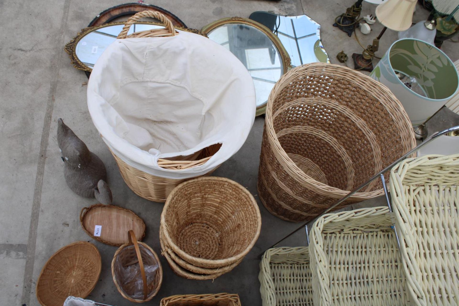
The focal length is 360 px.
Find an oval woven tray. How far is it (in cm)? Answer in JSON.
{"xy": [111, 223], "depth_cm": 122.4}
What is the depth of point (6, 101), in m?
1.418
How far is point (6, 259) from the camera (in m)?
1.195
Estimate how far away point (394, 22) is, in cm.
131.0
